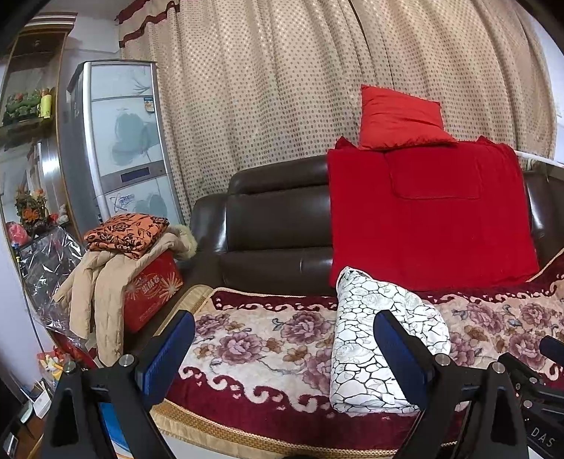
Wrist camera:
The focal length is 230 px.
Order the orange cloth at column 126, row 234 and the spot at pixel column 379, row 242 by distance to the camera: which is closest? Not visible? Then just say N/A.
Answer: The orange cloth at column 126, row 234, I think.
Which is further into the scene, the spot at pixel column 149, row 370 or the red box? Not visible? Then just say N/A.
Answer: The red box, I'd say.
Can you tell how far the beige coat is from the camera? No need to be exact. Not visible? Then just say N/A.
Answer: About 511 millimetres from the camera.
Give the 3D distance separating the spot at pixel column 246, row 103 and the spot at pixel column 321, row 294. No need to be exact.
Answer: It comes to 985 millimetres.
